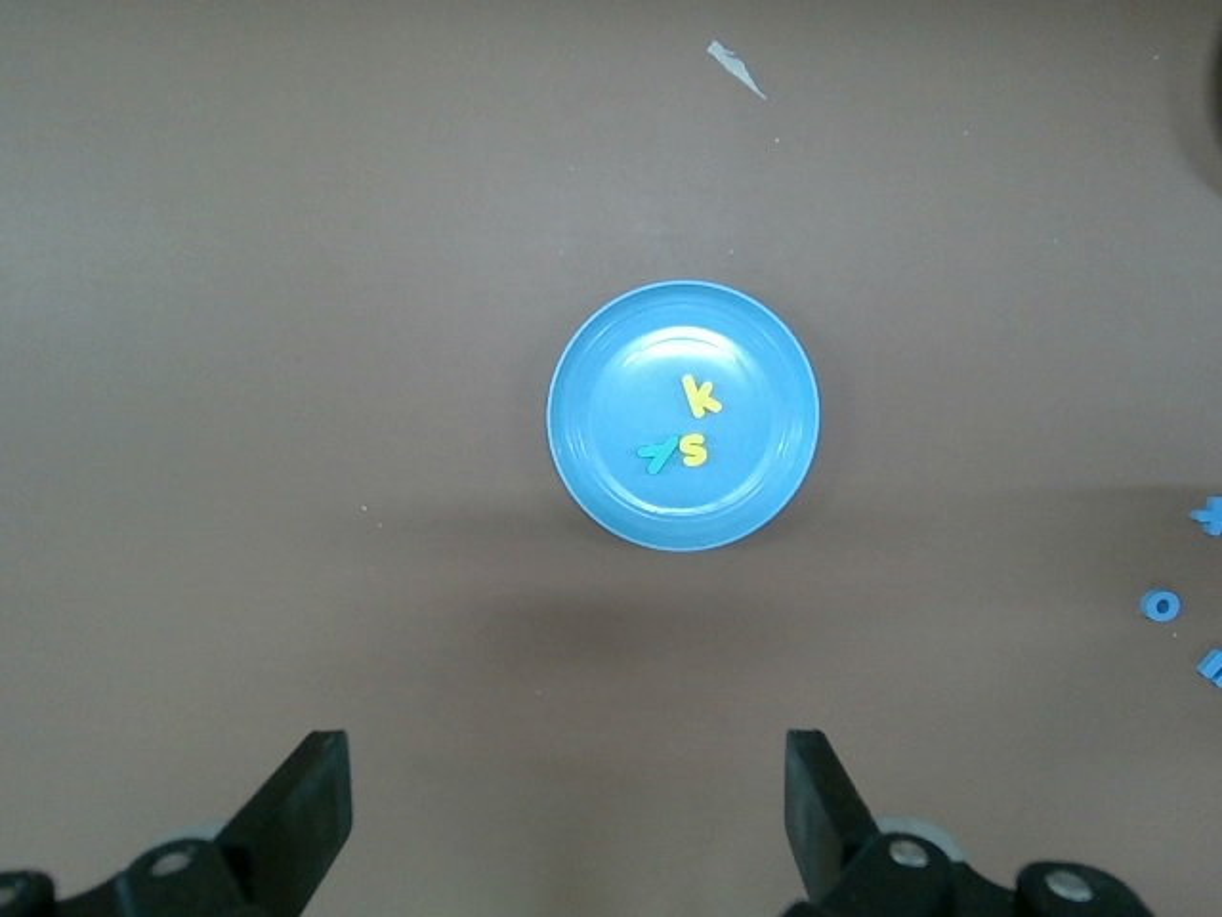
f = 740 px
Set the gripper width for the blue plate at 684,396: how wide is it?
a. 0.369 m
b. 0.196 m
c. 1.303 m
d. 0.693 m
b
